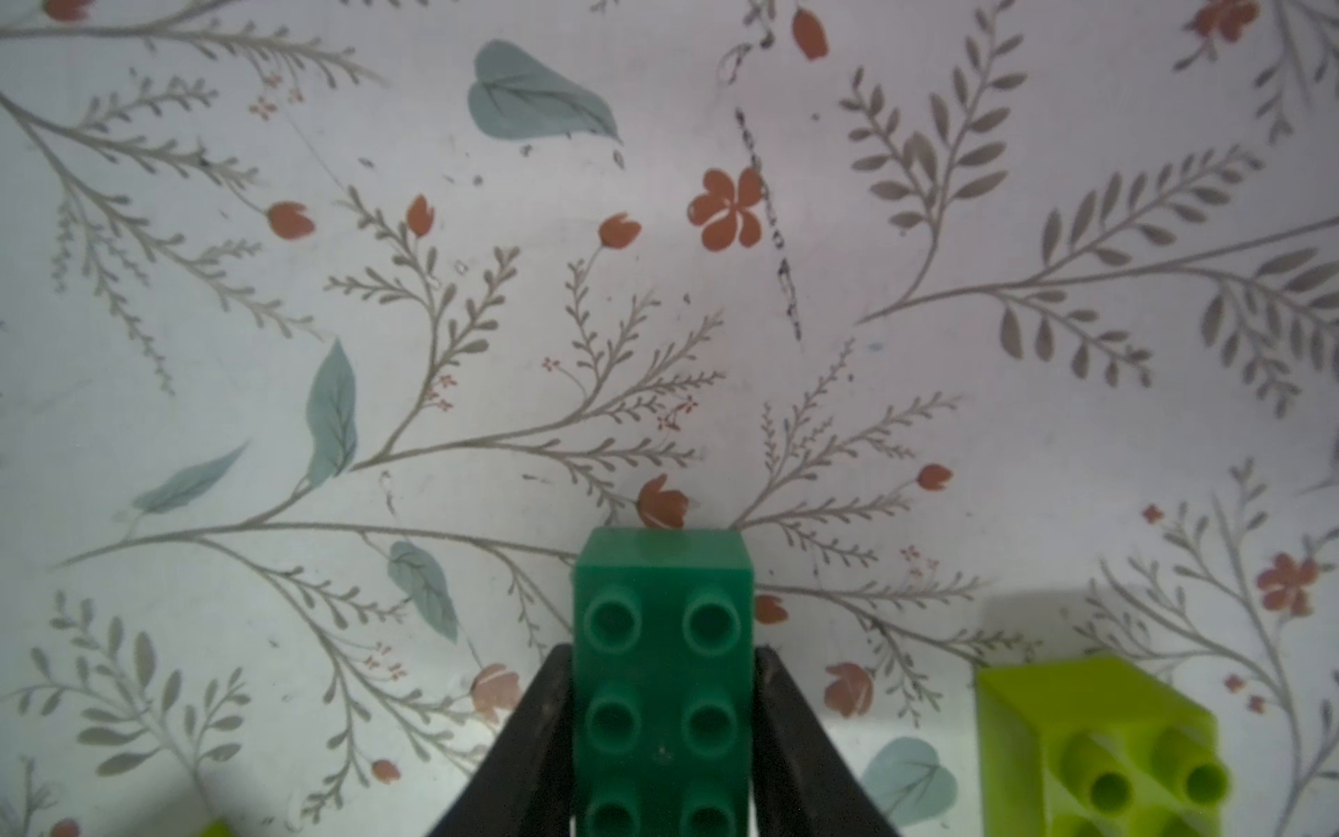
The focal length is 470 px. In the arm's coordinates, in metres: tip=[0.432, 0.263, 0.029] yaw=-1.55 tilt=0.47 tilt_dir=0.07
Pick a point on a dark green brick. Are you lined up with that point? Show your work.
Dark green brick: at (664, 580)
Spot straight below the gripper: (667, 676)
Error right in the picture ≈ -0.001 m
Error up in the picture ≈ 0.023 m
Picture right, in the arm's axes = (cos(yaw), sin(yaw)) = (cos(-1.55), sin(-1.55)) = (0.021, -1.000)
Picture up, in the arm's axes = (-sin(yaw), cos(yaw)) = (1.000, 0.021)
Move = error right × picture right + error up × picture up = -0.001 × (0.021, -1.000) + 0.023 × (1.000, 0.021) = (0.023, 0.001) m
Target = tip + move = (0.432, 0.263) + (0.023, 0.001) = (0.455, 0.264) m
Length of the move = √(0.023² + 0.001²) = 0.023 m
Lined up (within 0.02 m)? 0.023 ≥ 0.02, so no
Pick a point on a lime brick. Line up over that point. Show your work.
Lime brick: at (1100, 755)
Spot straight below the gripper: (667, 676)
Error right in the picture ≈ 0.077 m
Error up in the picture ≈ -0.007 m
Picture right, in the arm's axes = (cos(yaw), sin(yaw)) = (cos(-1.55), sin(-1.55)) = (0.021, -1.000)
Picture up, in the arm's axes = (-sin(yaw), cos(yaw)) = (1.000, 0.021)
Move = error right × picture right + error up × picture up = 0.077 × (0.021, -1.000) + (-0.007) × (1.000, 0.021) = (-0.005, -0.077) m
Target = tip + move = (0.432, 0.263) + (-0.005, -0.077) = (0.427, 0.186) m
Length of the move = √((-0.005)² + (-0.077)²) = 0.077 m
Lined up before moving (within 0.02 m)? 0.077 ≥ 0.02, so no
